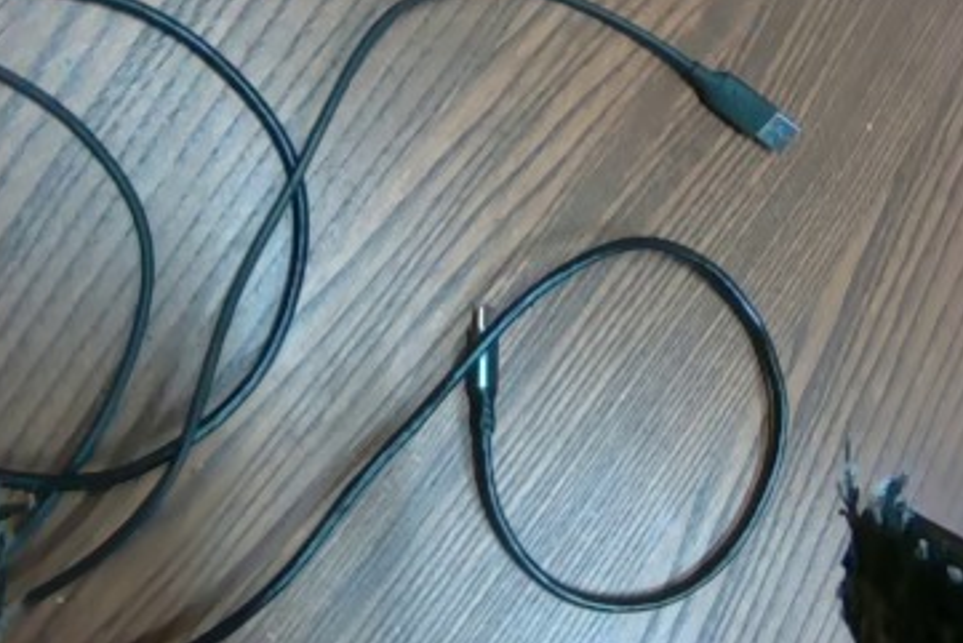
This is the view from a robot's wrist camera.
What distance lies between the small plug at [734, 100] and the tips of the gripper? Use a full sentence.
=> The small plug at [734, 100] sits 276 mm from the gripper's fingertips.
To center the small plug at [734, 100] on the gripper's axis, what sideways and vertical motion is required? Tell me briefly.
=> Go 114 mm to the right and 29 mm down.
